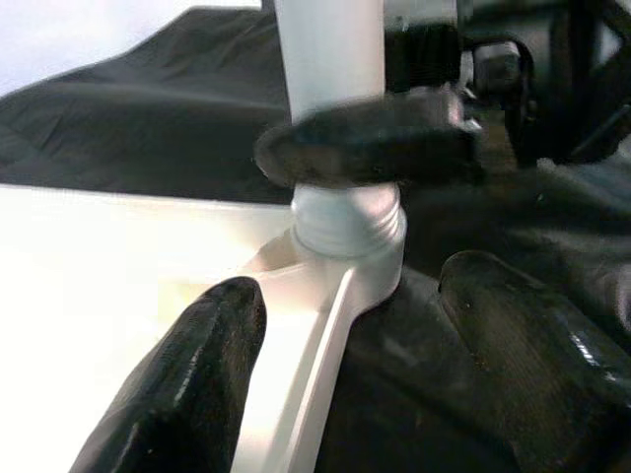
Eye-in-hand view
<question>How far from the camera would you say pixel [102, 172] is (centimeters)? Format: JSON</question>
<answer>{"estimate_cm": 32.1}</answer>
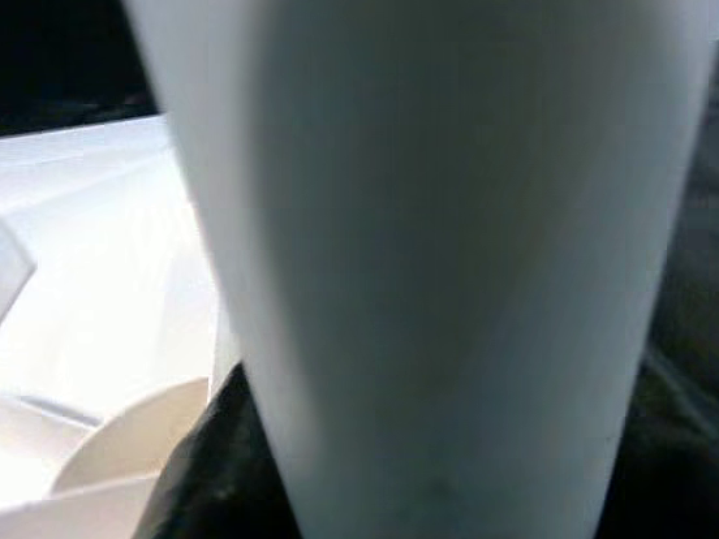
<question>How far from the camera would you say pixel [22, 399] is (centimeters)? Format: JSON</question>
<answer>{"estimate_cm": 20.4}</answer>
